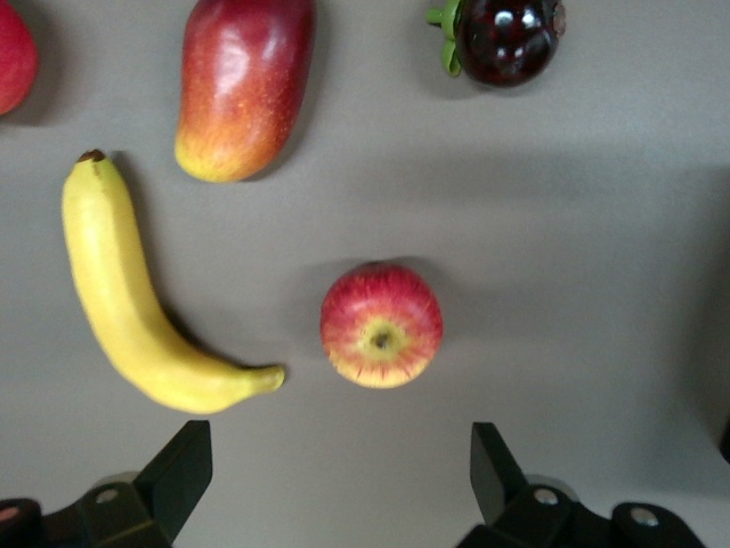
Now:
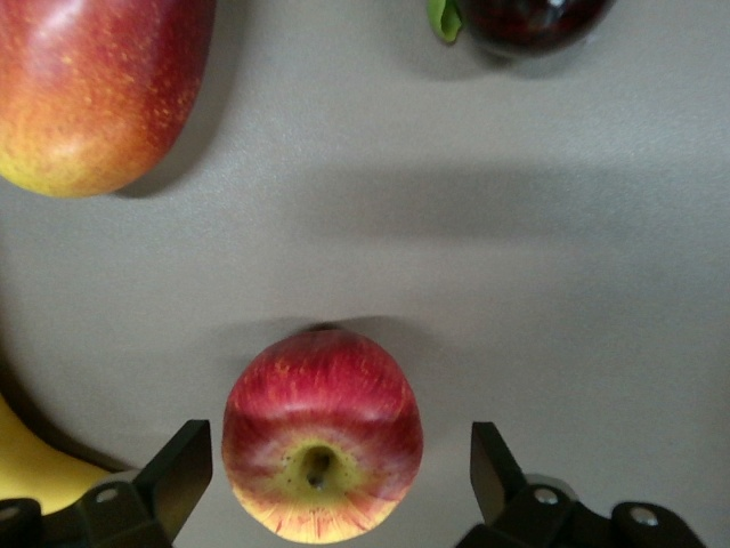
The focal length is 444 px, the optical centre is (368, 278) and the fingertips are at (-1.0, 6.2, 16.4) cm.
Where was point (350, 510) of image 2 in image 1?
[401, 362]
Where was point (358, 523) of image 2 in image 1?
[406, 370]
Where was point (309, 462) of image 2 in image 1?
[376, 335]
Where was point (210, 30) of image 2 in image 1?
[308, 77]
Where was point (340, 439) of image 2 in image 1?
[395, 319]
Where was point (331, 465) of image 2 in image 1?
[389, 336]
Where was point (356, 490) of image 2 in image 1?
[404, 350]
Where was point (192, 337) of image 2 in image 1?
[287, 273]
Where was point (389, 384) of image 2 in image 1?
[422, 288]
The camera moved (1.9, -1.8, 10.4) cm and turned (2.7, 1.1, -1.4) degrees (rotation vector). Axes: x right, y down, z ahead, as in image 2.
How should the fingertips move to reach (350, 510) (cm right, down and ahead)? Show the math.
In image 1: (401, 362)
Lens distortion: small
Corrected for the turn = (401, 362) rotated by (-2.7, -1.1, 1.4) degrees = (390, 384)
Disparity in y = 384 − 510 = -126 px
Pixels from centre = 384 − 278 = 106 px
Depth = (focal length × move down − pixels from centre × move ahead) ÷ disparity = (444 × (-1.8) − 106 × 10.4) ÷ (-126) = (-799.2 − 1102.4) ÷ (-126) = -1901.6 ÷ (-126) = 15.1 cm
Right of the camera = (x − centre x) × depth ÷ focal length = (350 − 368) × 15.1 ÷ 444 = -0.6 cm
Down from the camera = (y − centre y) × depth ÷ focal length = (510 − 278) × 15.1 ÷ 444 = 7.9 cm
From the fingertips = (right, down, depth) − fingertips = (-0.6, 7.9, 15.1) − (-1.0, 6.2, 16.4) = (0.4, 1.7, -1.3) cm
Between the fingers? maybe
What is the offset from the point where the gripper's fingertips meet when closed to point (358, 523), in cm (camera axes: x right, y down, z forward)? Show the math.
In image 1: (406, 370)
Lens distortion: small
Corrected for the turn = (406, 370) rotated by (-2.7, -1.1, 1.4) degrees = (395, 393)
Disparity in y = 393 − 523 = -130 px
Pixels from centre = 393 − 278 = 115 px
Depth = (focal length × move down − pixels from centre × move ahead) ÷ disparity = (444 × (-1.8) − 115 × 10.4) ÷ (-130) = (-799.2 − 1196) ÷ (-130) = -1995.2 ÷ (-130) = 15.3 cm
Right of the camera = (x − centre x) × depth ÷ focal length = (358 − 368) × 15.3 ÷ 444 = -0.3 cm
Down from the camera = (y − centre y) × depth ÷ focal length = (523 − 278) × 15.3 ÷ 444 = 8.4 cm
From the fingertips = (right, down, depth) − fingertips = (-0.3, 8.4, 15.3) − (-1.0, 6.2, 16.4) = (0.7, 2.2, -1.1) cm
Between the fingers? no
